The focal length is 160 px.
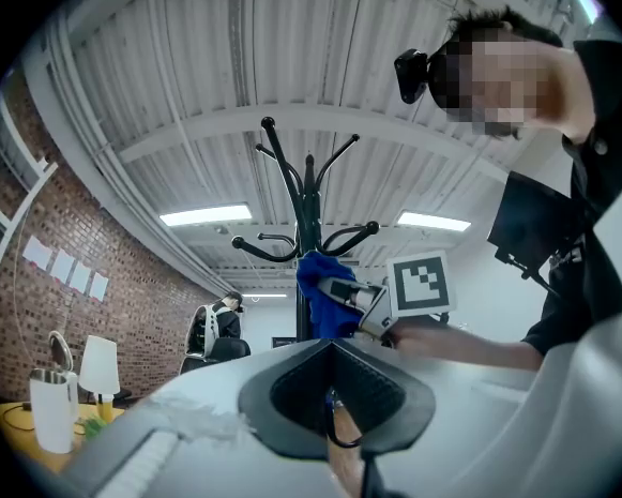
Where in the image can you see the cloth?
(319, 313)

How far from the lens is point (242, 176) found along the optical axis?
190.4 centimetres

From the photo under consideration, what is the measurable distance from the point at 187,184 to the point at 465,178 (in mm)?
3964

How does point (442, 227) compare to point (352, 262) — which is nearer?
point (442, 227)

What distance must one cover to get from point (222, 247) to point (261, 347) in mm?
3301

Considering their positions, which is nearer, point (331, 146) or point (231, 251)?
point (331, 146)

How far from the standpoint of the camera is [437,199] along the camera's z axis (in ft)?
6.943

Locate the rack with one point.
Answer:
[305, 210]

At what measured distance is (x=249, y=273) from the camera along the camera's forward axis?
149.46 inches

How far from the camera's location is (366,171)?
1850 mm

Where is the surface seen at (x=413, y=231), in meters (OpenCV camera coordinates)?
(1.945, -0.350, 2.713)

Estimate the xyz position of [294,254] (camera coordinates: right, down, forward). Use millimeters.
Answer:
(-30, 10, 299)

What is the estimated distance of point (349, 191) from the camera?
2130 mm

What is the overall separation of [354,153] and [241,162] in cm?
131.1

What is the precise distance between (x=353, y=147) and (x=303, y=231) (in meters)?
1.765

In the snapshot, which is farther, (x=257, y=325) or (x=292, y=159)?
(x=257, y=325)

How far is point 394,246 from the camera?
3.365m

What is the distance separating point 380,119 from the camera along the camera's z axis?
111.6 cm

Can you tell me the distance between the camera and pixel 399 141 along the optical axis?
1.228 metres
